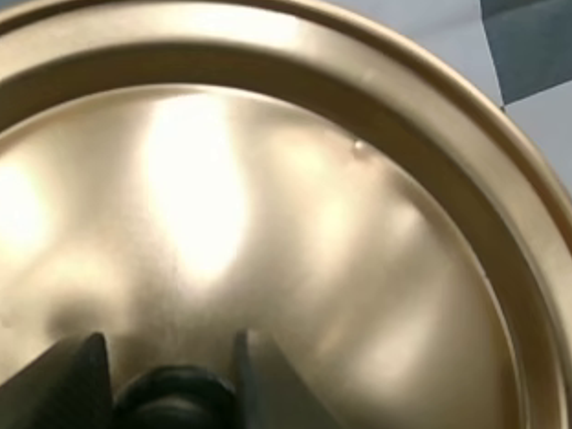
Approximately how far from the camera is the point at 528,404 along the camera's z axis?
148mm

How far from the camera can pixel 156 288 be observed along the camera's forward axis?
0.144 m

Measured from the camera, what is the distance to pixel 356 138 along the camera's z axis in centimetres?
15.1

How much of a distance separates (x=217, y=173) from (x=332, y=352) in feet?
0.142

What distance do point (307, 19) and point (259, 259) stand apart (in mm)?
50

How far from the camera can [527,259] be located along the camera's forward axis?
0.466 ft

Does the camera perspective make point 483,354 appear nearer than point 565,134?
Yes

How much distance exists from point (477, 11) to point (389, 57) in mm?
494

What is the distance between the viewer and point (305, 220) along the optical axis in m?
0.148

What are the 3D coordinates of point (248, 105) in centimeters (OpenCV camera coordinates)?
(-0.8, -2.3, 15.0)

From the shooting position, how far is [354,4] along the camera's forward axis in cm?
57.9

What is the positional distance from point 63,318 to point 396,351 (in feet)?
0.222

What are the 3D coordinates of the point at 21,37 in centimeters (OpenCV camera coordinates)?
(-5.4, -3.6, 14.0)

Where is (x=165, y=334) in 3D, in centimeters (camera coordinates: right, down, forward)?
(-2.4, 2.4, 14.2)

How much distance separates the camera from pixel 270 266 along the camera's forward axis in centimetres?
14.7

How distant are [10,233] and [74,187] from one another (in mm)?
16

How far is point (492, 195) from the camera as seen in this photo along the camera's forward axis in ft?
0.469

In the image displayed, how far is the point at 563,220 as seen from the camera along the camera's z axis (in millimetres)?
141

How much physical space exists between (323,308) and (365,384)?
1.7 cm

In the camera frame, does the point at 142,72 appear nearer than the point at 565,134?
Yes

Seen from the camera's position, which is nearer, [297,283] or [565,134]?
[297,283]
